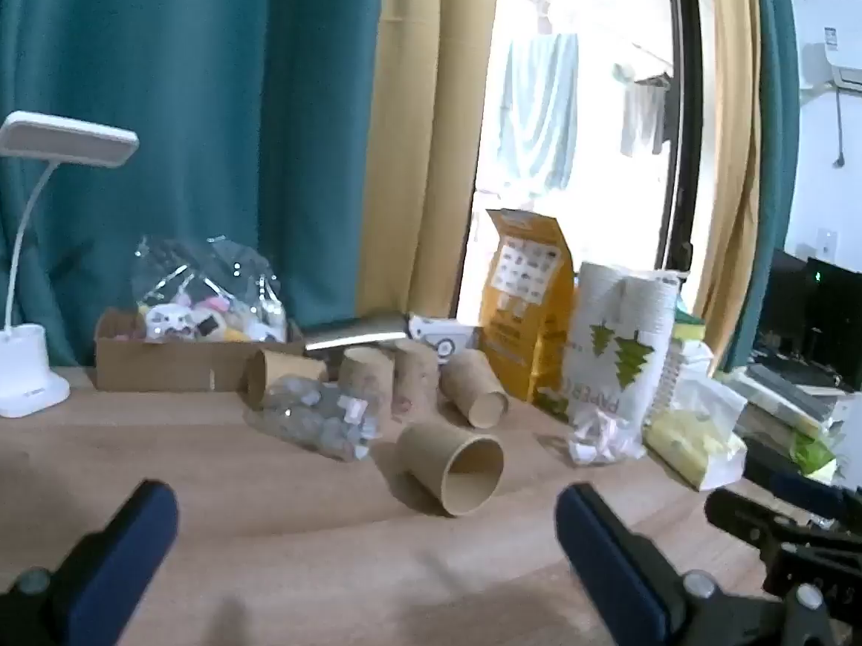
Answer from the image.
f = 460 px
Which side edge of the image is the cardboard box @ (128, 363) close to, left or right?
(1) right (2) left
2
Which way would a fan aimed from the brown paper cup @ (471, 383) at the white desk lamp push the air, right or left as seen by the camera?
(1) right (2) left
2
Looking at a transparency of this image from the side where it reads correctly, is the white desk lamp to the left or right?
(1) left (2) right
1
